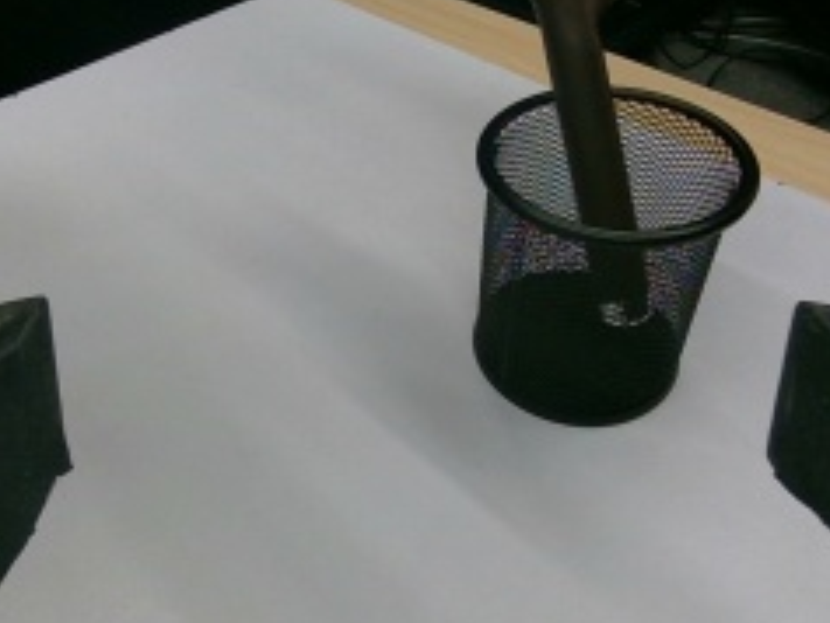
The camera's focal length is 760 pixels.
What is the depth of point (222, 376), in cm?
32.2
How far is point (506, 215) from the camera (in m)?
0.249
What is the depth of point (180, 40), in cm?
55.1
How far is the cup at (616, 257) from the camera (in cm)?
24.4
